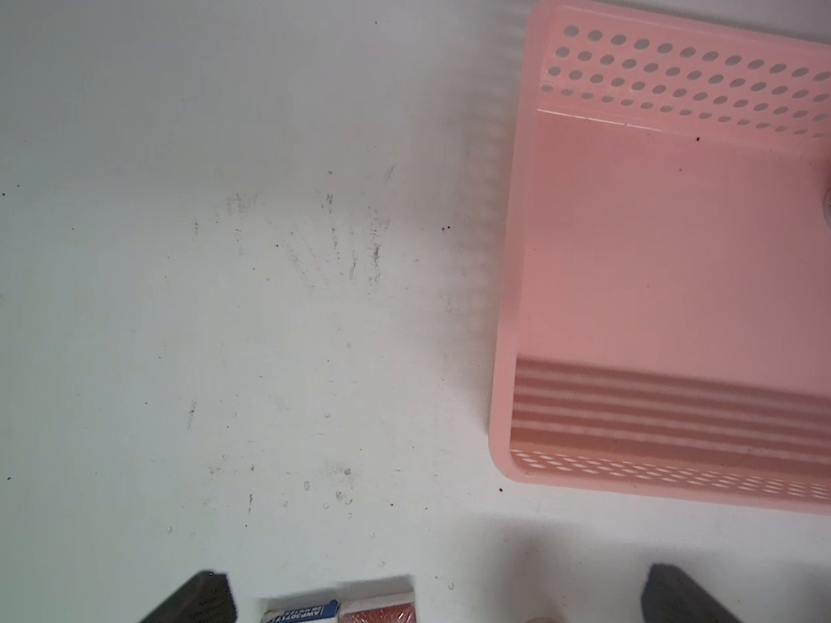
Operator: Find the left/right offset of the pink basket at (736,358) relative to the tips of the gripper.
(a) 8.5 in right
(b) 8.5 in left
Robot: a
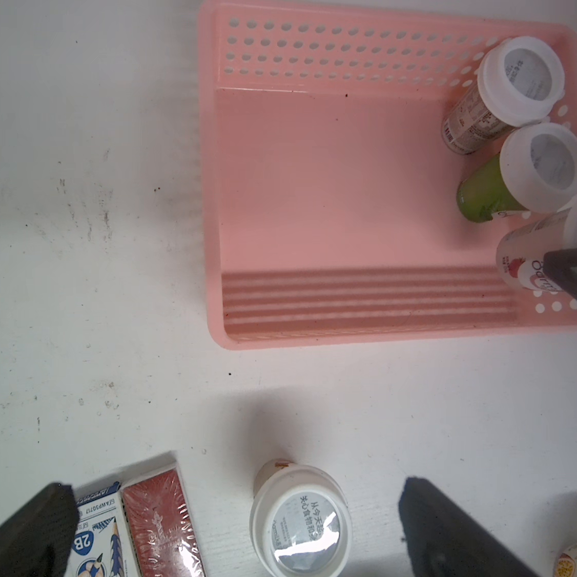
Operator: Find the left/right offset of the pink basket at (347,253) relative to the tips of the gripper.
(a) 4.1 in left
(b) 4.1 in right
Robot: b
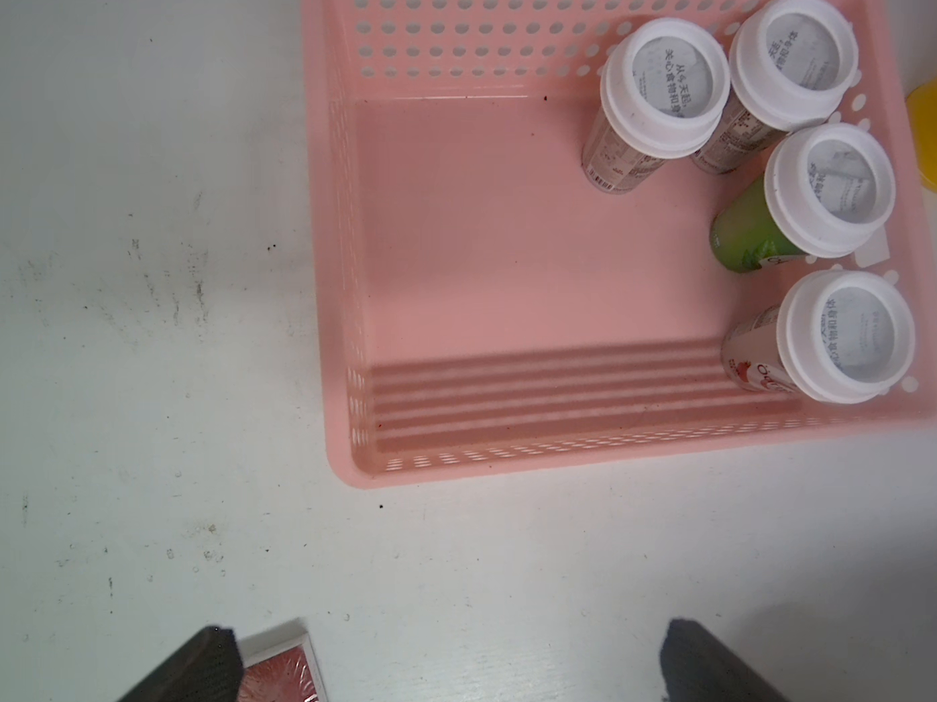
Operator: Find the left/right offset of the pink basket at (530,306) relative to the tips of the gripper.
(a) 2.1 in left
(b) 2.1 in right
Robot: b
